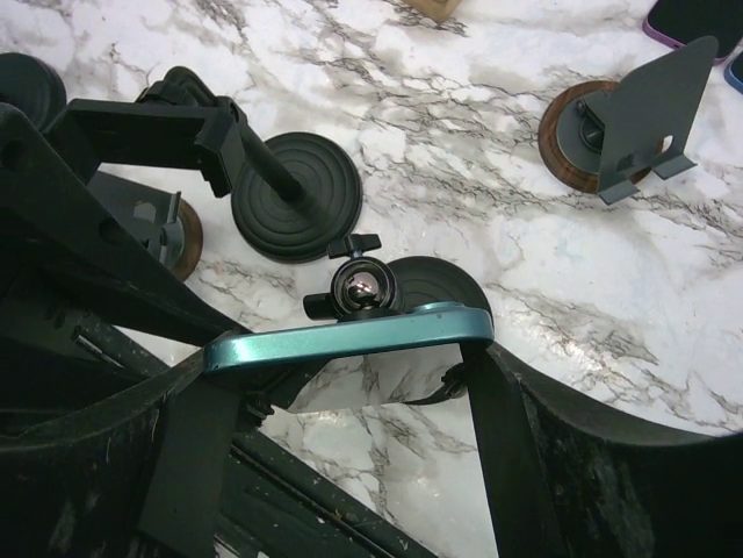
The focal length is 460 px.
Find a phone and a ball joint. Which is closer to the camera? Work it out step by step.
Phone: at (348, 337), depth ≈ 10.2 cm
Ball joint: at (362, 285), depth ≈ 18.2 cm
Compare the depths: 10.2 < 18.2
Closer to the camera: phone
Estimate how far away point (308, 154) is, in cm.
38.0
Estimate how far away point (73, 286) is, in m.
0.146
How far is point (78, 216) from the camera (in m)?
0.127
